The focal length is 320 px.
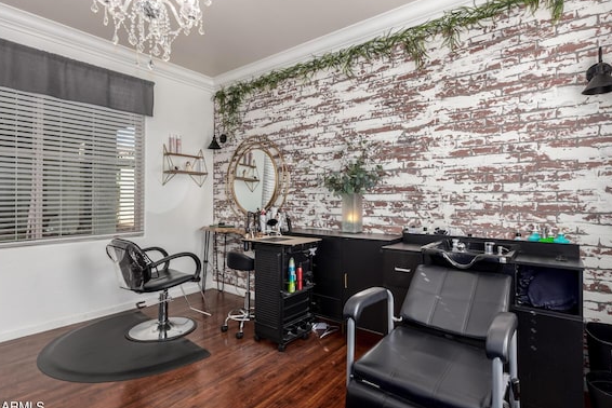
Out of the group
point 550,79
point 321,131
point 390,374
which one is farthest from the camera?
point 321,131

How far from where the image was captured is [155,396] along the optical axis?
2.21 meters

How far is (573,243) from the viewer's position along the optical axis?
2.19m

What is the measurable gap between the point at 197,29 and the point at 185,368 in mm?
3281

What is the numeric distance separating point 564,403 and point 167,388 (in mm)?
2532

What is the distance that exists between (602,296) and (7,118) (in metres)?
5.26

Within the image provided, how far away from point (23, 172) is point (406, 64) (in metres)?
3.93

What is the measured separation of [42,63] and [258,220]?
9.04 feet

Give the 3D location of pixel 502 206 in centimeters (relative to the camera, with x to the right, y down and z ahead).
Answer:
(160, 2, 252)

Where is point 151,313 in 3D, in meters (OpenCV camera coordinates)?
(-1.82, 1.29, 3.82)

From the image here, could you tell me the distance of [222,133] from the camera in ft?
15.8

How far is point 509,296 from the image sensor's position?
1.78 m

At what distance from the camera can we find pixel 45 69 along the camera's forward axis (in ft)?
10.8

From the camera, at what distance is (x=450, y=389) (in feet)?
4.48

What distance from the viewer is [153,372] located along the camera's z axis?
8.17 feet

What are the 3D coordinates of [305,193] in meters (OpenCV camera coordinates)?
(0.00, -0.13, 3.83)

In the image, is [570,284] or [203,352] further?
[203,352]

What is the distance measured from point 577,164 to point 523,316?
1.19 metres

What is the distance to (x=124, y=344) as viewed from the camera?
2957 mm

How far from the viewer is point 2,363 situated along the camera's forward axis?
2.68 metres

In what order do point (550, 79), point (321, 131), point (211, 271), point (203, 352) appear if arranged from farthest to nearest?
point (211, 271), point (321, 131), point (203, 352), point (550, 79)

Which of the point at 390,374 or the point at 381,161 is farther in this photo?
the point at 381,161

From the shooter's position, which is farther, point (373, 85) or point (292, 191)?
point (292, 191)
